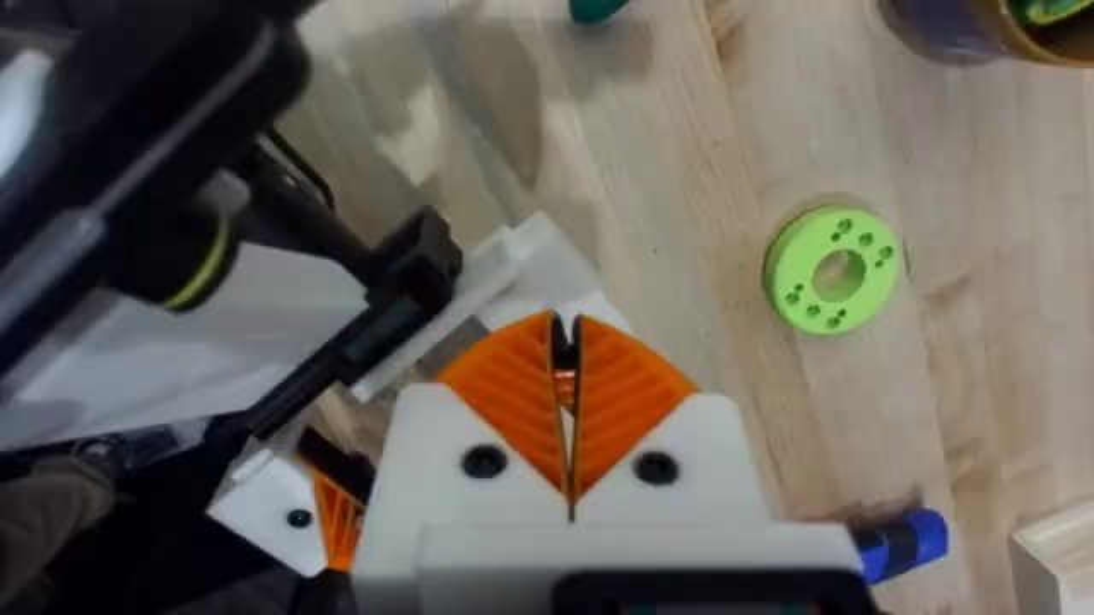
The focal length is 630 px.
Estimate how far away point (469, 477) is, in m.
0.111
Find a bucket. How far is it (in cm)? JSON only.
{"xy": [959, 31], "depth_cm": 33.6}
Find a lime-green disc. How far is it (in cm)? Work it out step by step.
Pixel: (833, 255)
Edges: (793, 325), (869, 212)
Span in the image = sqrt((869 - 793)^2 + (325 - 212)^2) = 136 px
Actual span ≈ 8.7 cm
Depth = focal length * actual span / span in the image = 630 * 8.7 / 136 = 40.3 cm
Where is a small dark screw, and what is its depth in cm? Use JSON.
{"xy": [484, 462], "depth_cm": 11.5}
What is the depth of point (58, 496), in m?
1.116
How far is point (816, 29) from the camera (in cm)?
37.6
